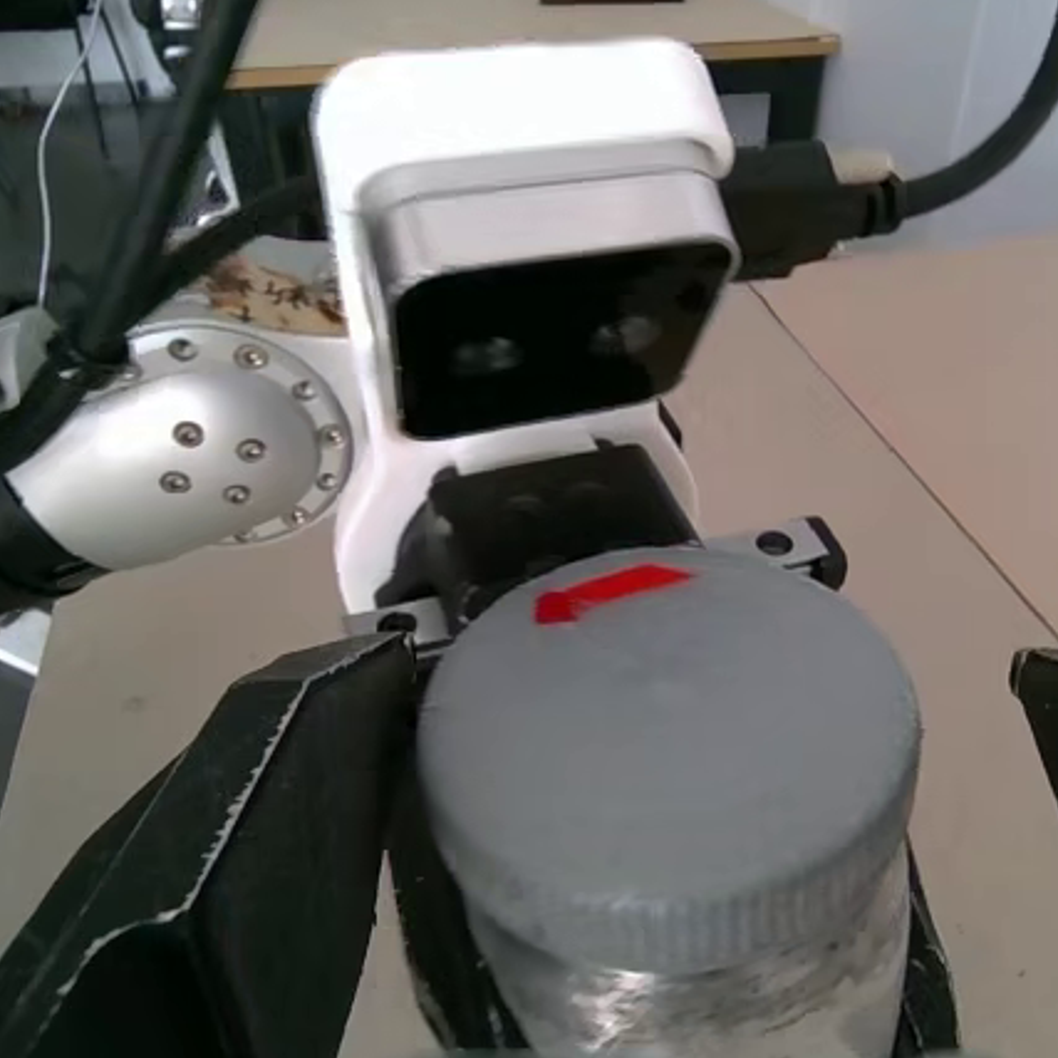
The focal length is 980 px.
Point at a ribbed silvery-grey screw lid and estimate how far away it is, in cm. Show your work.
Position in the image: (667, 769)
Endpoints: (419, 760), (915, 760)
Apparent size = 915 - 419 = 496 px
Physical size: about 4.5 cm
Distance = focal length * physical size / apparent size = 980 * 4.5 / 496 = 8.9 cm
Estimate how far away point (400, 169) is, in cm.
10.1
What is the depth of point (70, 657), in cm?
38.1
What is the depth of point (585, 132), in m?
0.10
